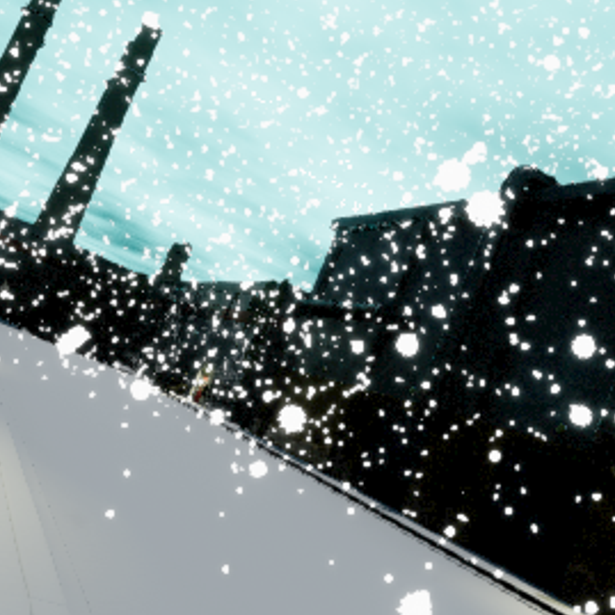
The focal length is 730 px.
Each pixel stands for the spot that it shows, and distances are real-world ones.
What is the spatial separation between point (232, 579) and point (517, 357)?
22.0m

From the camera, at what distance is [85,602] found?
7.26 m

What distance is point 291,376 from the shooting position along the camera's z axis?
48.2m

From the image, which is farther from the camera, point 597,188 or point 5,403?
point 597,188

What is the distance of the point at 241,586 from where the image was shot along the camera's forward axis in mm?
10400

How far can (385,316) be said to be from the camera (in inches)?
1505

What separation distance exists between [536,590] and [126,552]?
17.1 metres

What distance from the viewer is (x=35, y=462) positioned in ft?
43.9

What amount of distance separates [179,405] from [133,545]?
42348 millimetres

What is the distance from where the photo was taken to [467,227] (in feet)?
124

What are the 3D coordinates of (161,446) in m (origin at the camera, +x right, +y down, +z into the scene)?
(-4.57, 4.50, 23.41)

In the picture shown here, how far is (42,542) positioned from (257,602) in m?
3.33

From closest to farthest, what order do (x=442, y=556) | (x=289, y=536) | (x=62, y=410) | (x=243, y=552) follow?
(x=243, y=552) → (x=289, y=536) → (x=62, y=410) → (x=442, y=556)

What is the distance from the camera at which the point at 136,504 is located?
13.2 meters

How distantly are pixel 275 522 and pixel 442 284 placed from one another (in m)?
22.4

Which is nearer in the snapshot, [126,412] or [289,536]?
[289,536]

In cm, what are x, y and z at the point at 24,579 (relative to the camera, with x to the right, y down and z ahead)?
(-253, 247, 668)

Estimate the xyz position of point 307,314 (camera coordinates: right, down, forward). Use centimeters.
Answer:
(14, 58, 4734)

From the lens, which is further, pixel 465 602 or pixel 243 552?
pixel 465 602

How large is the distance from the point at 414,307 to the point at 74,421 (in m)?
21.8

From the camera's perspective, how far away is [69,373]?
130 ft

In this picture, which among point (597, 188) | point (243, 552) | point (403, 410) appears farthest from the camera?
point (403, 410)

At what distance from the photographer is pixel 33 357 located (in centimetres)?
4055
